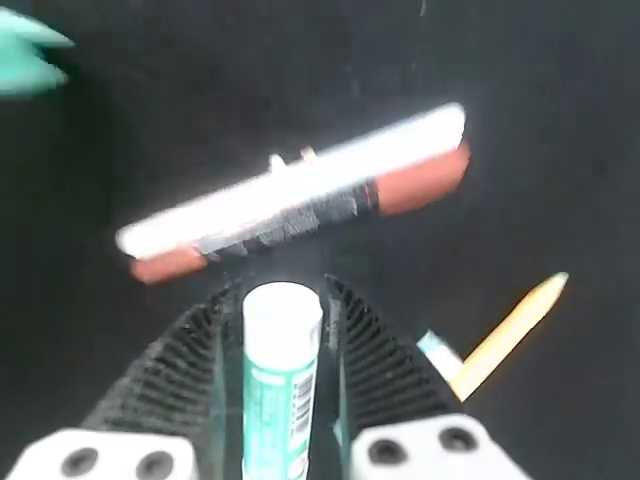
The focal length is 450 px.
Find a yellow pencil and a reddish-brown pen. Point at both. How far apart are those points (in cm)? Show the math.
Yellow pencil: at (483, 360), depth ≈ 20.1 cm
Reddish-brown pen: at (403, 190), depth ≈ 18.6 cm
Difference across the image ≈ 8.3 cm
Depth difference = 20.1 - 18.6 = 1.5 cm
Distance = √(difference across the image² + depth difference²) = √(8.3² + 1.5²) = 8.4 cm
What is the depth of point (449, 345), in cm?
20.4
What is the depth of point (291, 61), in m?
0.176
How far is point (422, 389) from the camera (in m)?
0.091
